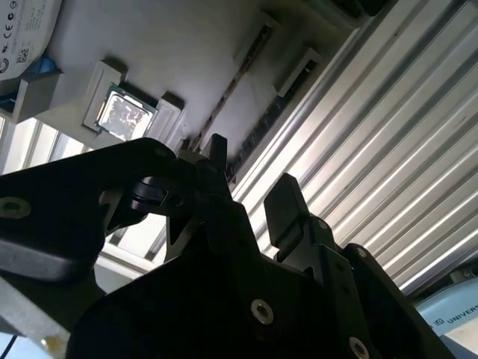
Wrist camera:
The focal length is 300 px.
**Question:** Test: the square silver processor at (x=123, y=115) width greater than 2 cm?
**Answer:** Yes.

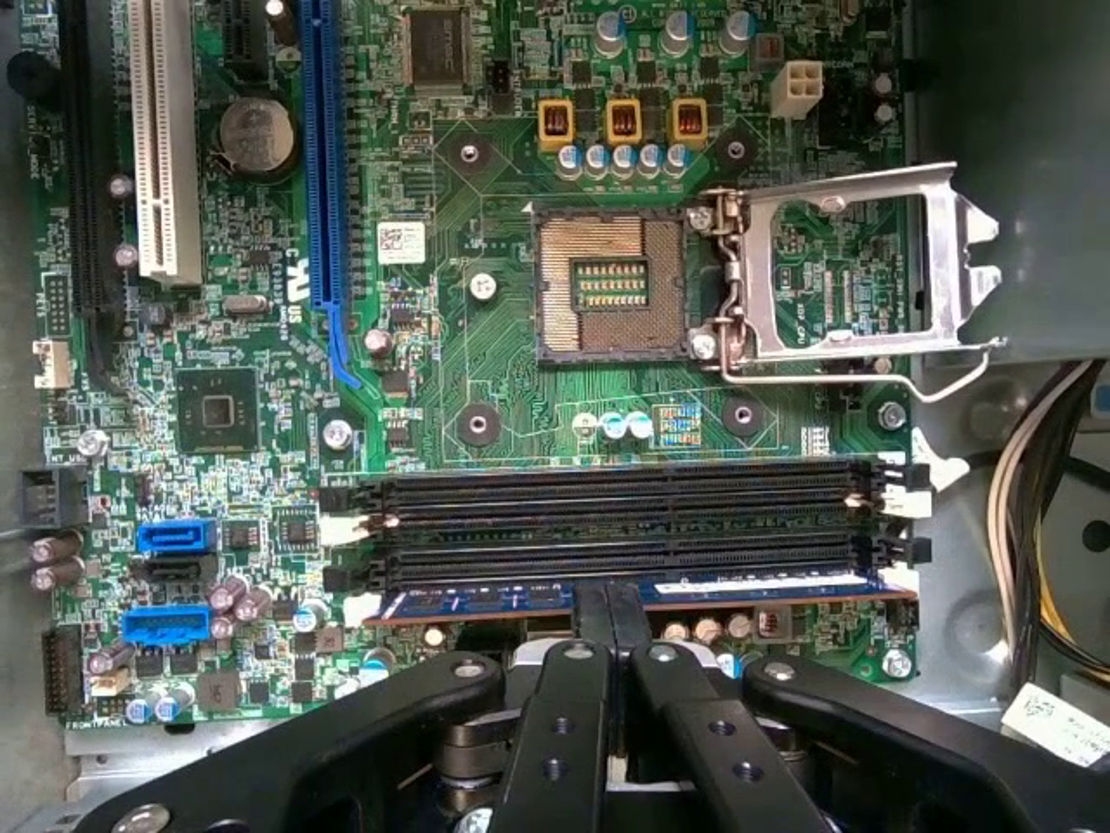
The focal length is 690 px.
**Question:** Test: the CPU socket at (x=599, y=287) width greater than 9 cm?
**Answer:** No.

